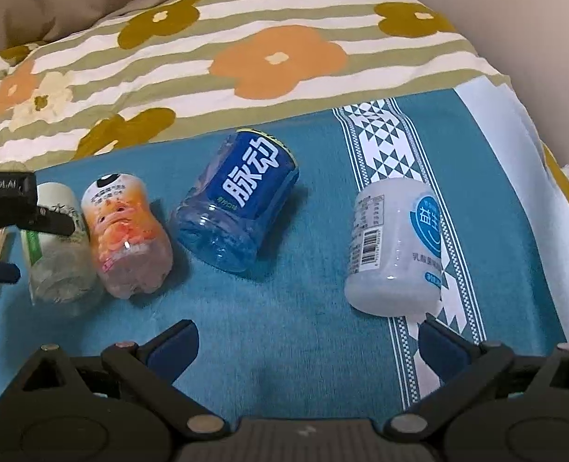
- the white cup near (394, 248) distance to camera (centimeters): 18.3
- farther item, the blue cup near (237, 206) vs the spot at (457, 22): spot at (457, 22)
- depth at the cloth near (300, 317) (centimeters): 23.1
